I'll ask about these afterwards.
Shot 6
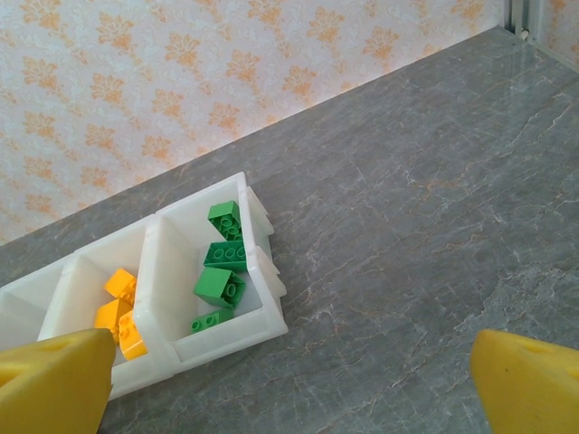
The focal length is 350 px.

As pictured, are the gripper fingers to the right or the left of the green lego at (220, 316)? right
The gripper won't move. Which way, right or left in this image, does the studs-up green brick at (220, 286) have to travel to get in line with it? right
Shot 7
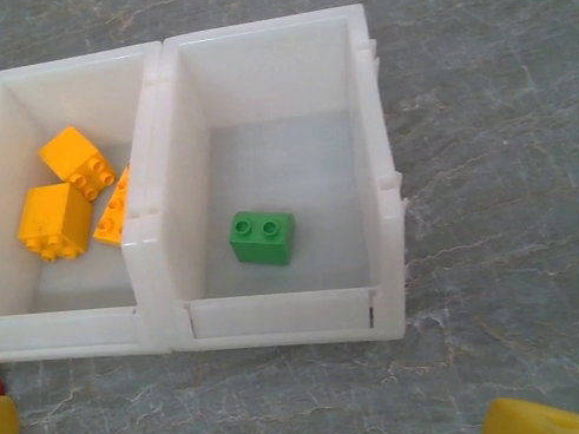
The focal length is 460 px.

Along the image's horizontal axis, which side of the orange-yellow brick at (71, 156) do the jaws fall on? right
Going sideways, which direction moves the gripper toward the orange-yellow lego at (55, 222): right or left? left
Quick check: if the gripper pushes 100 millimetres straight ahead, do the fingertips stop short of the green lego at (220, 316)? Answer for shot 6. yes
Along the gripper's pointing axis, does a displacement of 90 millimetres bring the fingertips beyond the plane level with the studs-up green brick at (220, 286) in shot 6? no
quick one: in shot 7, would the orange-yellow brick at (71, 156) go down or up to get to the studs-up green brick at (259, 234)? down
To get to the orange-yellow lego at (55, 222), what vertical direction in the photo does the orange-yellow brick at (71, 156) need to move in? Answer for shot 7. down
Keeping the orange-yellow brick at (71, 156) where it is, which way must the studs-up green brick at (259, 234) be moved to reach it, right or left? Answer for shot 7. left
